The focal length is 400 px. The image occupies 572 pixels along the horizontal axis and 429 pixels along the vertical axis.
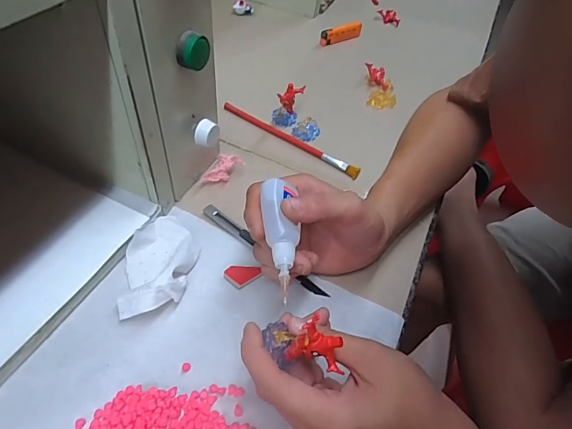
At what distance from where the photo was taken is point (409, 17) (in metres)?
0.725

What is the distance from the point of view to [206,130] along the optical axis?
0.369 meters

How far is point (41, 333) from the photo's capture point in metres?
0.295

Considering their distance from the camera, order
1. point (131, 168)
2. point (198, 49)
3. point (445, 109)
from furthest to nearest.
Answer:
1. point (445, 109)
2. point (131, 168)
3. point (198, 49)

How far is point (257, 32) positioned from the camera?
682mm

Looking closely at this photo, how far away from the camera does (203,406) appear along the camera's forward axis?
0.925 ft

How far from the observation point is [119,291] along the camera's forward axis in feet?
1.111

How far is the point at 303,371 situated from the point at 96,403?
0.149 m

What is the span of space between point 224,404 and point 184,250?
0.131 m

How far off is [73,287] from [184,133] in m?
0.164

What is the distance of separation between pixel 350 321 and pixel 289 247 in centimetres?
10.3

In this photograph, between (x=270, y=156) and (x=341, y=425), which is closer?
(x=341, y=425)

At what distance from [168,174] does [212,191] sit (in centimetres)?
6.0

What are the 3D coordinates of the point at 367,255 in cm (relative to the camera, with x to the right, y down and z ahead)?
(7.0, 3.5, 33.9)

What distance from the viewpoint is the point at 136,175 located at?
35.8cm

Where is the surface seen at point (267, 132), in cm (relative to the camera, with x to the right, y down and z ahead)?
(-2.2, -10.0, 48.4)

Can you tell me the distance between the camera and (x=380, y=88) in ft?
1.888

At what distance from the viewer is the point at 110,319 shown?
323mm

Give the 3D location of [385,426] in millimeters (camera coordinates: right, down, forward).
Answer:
(57, 122, 227)

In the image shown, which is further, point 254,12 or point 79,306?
point 254,12

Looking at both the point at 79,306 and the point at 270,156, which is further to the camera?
the point at 270,156

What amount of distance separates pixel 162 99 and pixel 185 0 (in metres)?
0.076

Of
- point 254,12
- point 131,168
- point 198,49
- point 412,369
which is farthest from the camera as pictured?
point 254,12
